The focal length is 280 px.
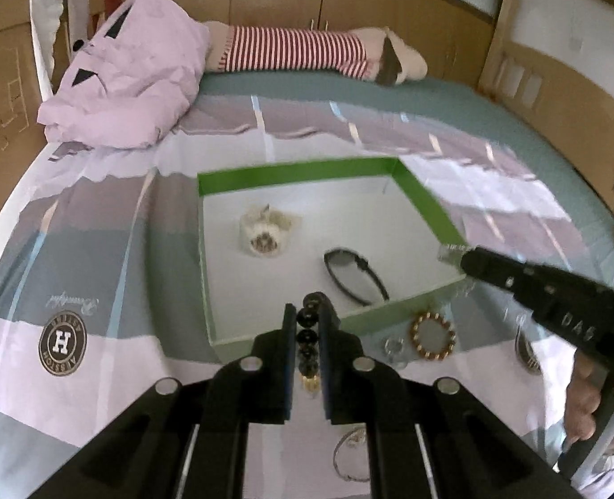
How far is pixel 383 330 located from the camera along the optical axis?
0.893 feet

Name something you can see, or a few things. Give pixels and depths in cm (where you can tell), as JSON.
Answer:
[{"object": "brown bead bracelet", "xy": [433, 337]}, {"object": "green box", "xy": [421, 201], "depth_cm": 32.9}, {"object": "white watch", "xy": [265, 235], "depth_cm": 29.2}, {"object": "pink blanket", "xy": [126, 78], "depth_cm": 39.2}, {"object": "bed", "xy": [82, 243], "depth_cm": 28.5}, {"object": "black watch", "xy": [352, 275], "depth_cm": 31.1}]

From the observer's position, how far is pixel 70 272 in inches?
10.10

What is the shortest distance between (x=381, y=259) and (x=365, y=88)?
70.0 centimetres

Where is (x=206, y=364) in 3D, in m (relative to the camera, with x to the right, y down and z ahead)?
(-0.094, 0.109, 0.230)

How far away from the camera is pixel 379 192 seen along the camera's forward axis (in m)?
0.401

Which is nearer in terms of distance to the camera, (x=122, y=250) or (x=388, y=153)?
(x=122, y=250)

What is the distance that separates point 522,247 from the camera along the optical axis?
378mm

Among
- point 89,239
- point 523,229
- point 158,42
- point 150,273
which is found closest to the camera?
point 150,273

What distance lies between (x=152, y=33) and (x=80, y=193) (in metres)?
0.441

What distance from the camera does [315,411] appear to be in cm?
21.5

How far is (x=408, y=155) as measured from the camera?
50.4 centimetres

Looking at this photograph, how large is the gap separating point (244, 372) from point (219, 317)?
202mm

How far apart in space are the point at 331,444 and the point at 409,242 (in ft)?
0.872

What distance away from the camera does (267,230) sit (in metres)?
0.288

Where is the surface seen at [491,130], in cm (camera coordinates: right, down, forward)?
(65.8, -41.6, 74.6)

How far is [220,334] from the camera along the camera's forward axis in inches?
9.88

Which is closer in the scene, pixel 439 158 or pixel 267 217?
pixel 267 217
